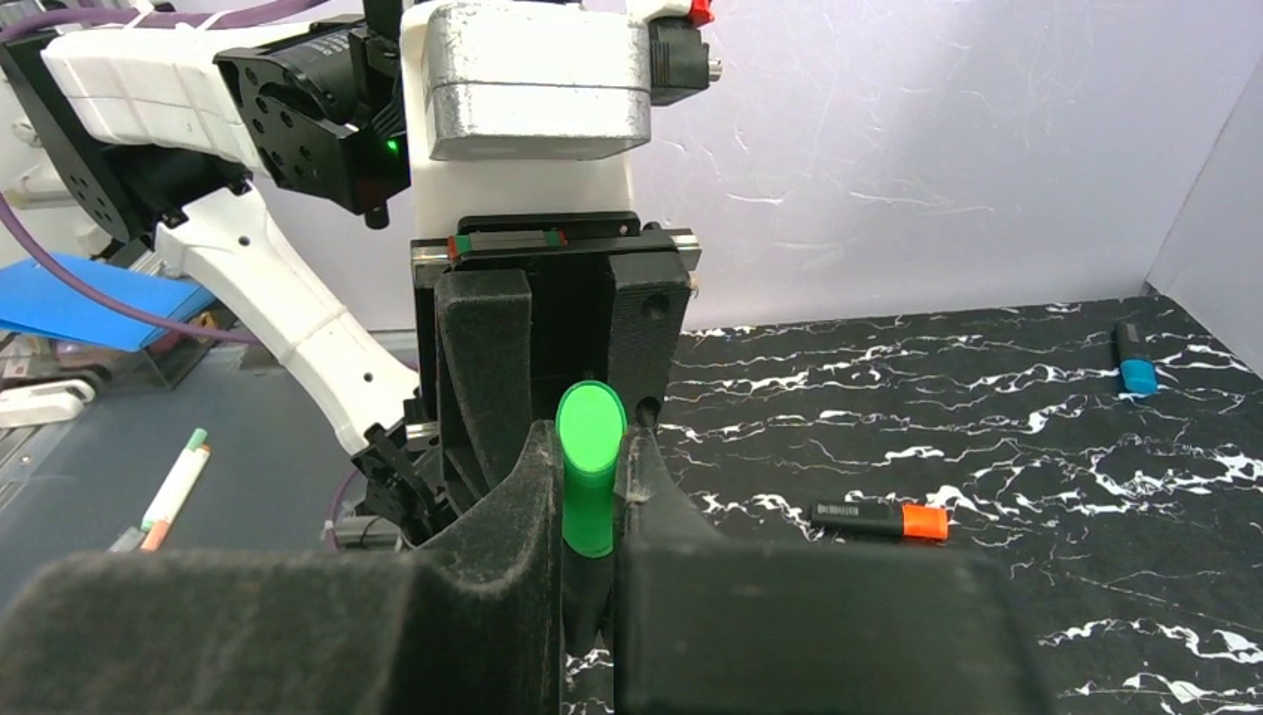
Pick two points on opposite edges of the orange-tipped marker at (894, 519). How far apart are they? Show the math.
Actual size ~ 10.4 cm
Edges: (810, 513), (947, 524)
Apparent size = sqrt((947 - 810)**2 + (524 - 513)**2) = 137 px
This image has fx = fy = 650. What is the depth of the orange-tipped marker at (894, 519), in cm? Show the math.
Distance = focal length * actual size / apparent size = 650 * 10.4 / 137 = 49.3 cm
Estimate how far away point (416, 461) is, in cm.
45.7
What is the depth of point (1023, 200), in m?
0.694
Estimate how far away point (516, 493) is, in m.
0.100
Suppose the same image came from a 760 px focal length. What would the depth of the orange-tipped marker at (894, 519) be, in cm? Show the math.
Distance = focal length * actual size / apparent size = 760 * 10.4 / 137 = 57.7 cm
